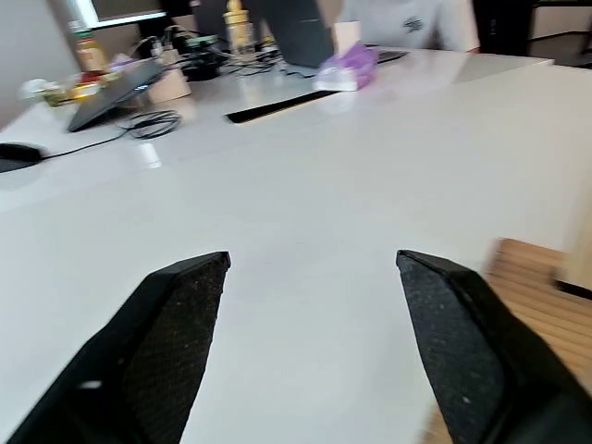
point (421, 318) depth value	82 mm
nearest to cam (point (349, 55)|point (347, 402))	point (347, 402)
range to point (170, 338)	63 mm
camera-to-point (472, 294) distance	64 mm
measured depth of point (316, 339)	168 mm
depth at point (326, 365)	155 mm
